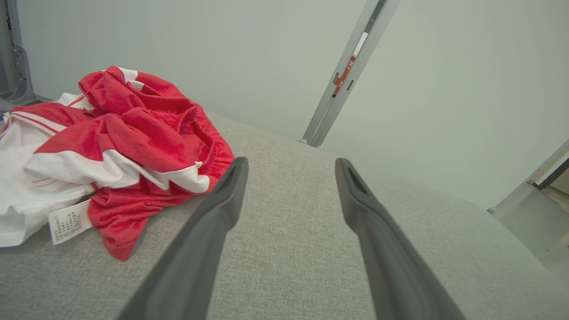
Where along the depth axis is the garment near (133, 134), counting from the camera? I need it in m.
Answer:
0.19
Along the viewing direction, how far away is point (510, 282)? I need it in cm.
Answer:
35
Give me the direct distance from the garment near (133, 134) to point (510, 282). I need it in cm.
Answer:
60
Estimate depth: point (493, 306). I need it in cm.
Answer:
29
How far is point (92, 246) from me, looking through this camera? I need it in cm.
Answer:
18
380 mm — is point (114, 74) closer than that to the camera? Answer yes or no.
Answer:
yes
